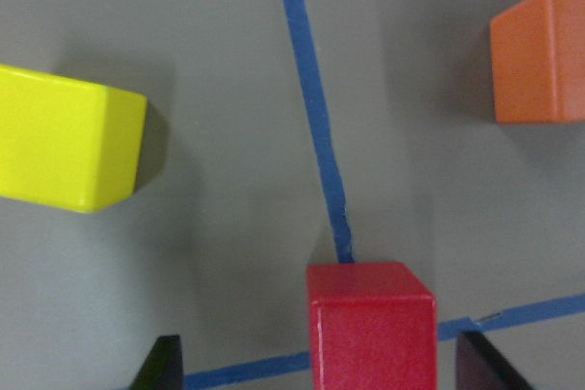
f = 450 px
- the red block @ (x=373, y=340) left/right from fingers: Right 2.4cm.
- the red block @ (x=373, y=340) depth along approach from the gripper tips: 1.7cm.
